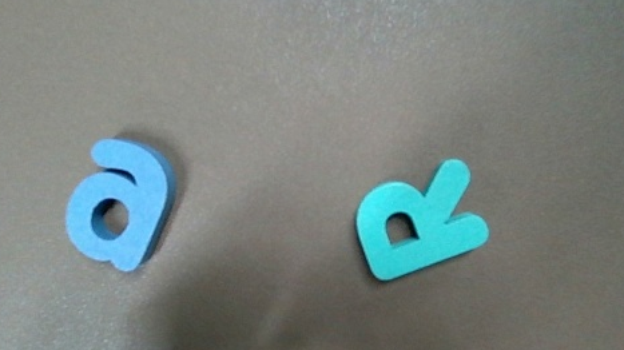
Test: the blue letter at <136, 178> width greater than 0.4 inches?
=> Yes.
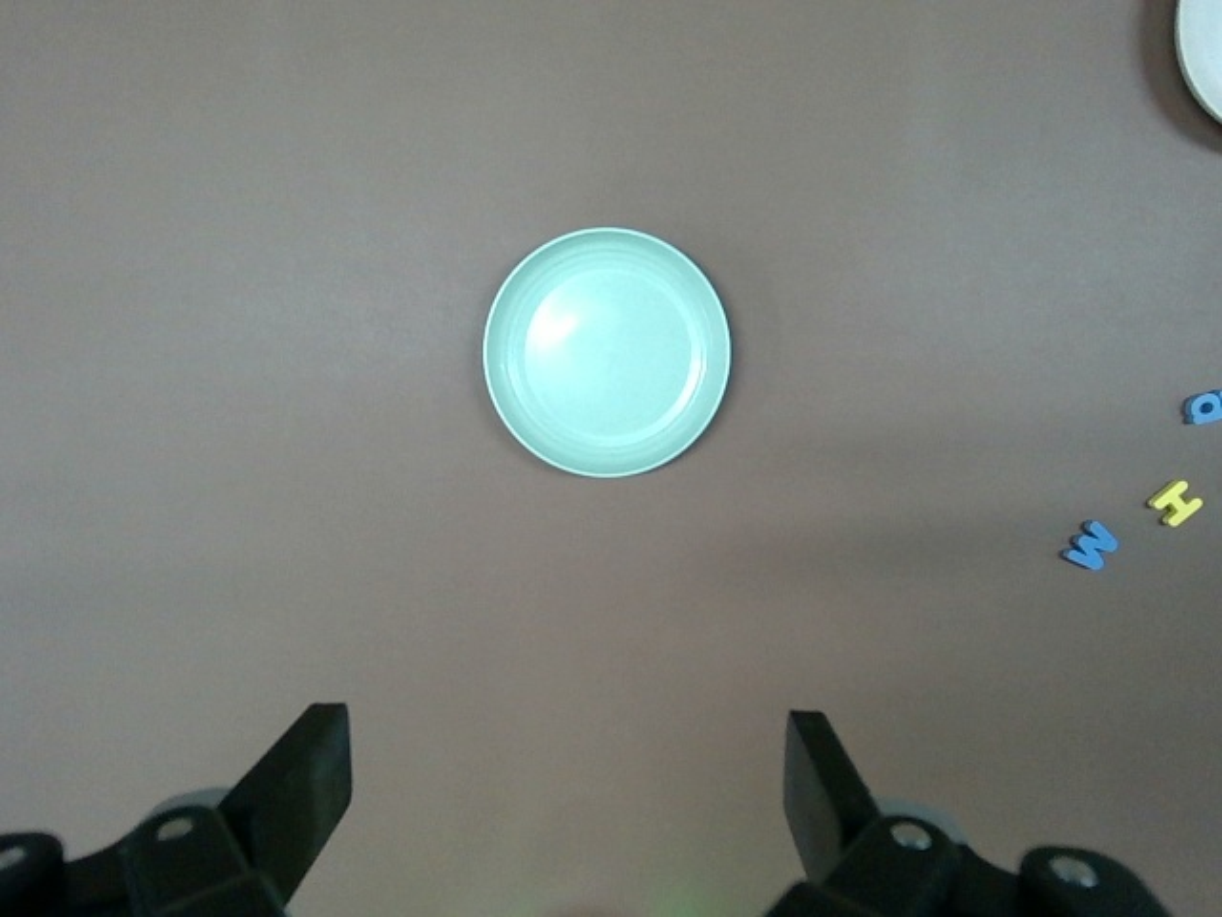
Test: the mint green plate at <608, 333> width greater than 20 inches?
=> No.
